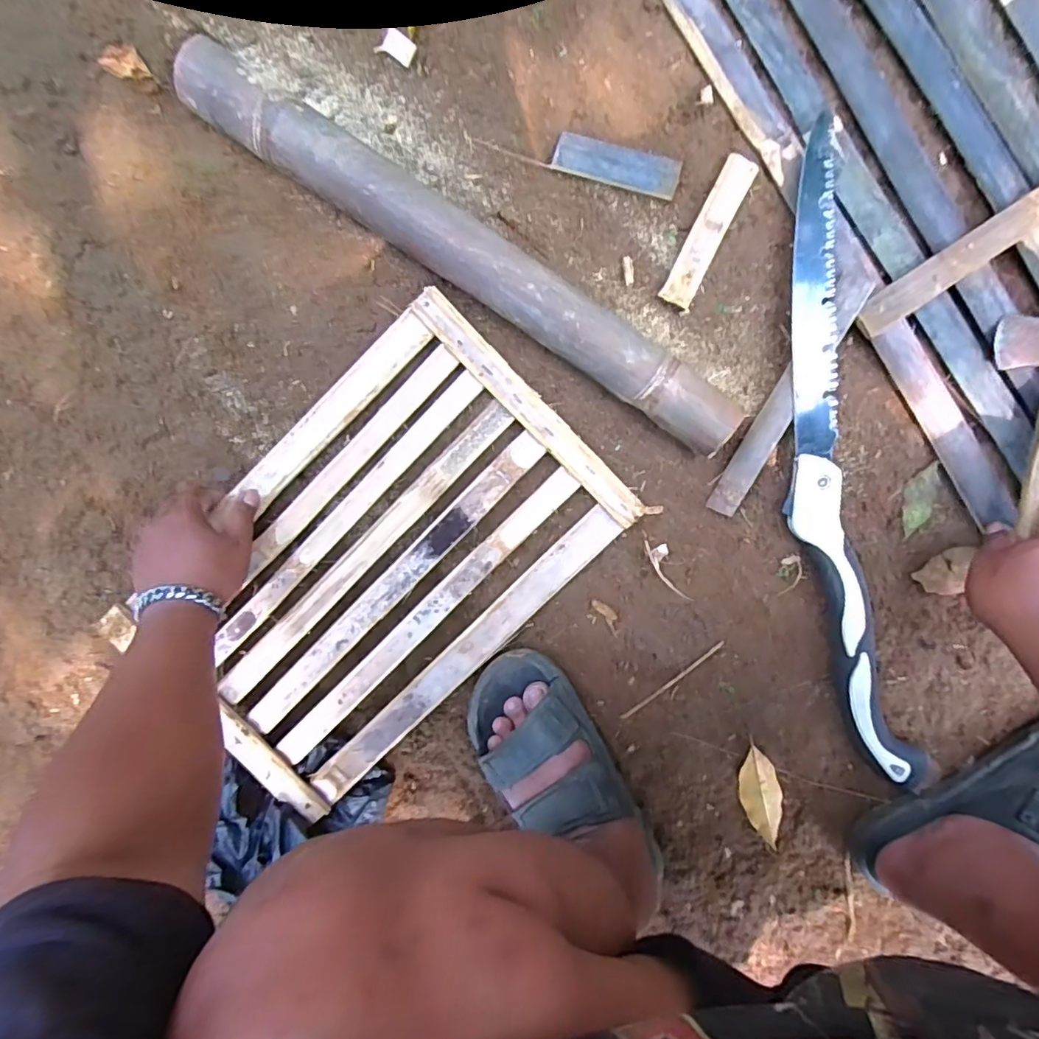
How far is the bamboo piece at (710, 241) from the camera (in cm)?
47.2
